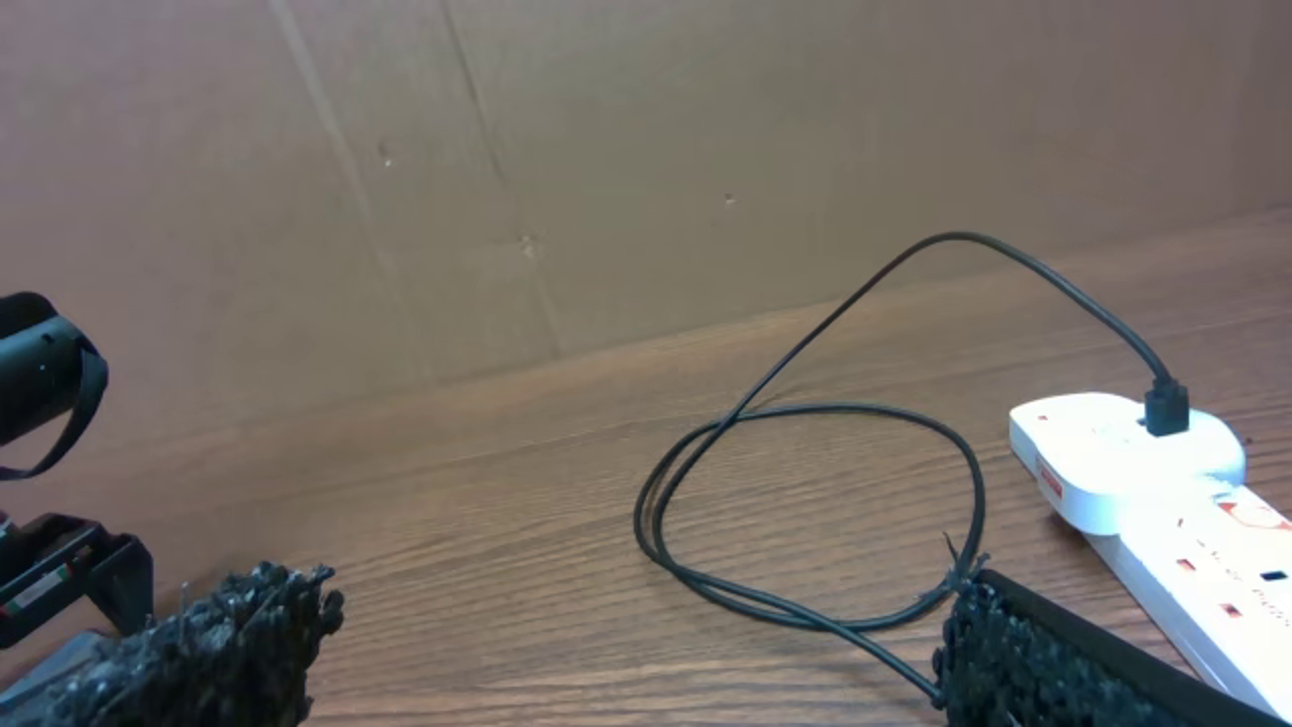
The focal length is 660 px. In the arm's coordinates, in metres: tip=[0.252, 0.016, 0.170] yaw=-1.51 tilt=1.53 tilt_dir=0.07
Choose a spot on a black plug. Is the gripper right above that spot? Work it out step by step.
Black plug: pixel (1167, 396)
Going straight down, the gripper lands: below the picture
Offset right in the picture ≈ 0.191 m
Offset up in the picture ≈ 0.160 m
Picture right, in the arm's axes = (cos(yaw), sin(yaw)) = (cos(-1.51), sin(-1.51)) = (0.061, -0.998)
Picture up, in the arm's axes = (-sin(yaw), cos(yaw)) = (0.998, 0.061)
Move = offset right · picture right + offset up · picture up = 0.191 · (0.061, -0.998) + 0.160 · (0.998, 0.061) = (0.171, -0.181) m
New position = tip + move = (0.252, 0.016) + (0.171, -0.181) = (0.423, -0.165) m
Distance to move = √(0.171² + (-0.181)²) = 0.249 m
Lined up (within 0.02 m)? 0.249 ≥ 0.02, so no
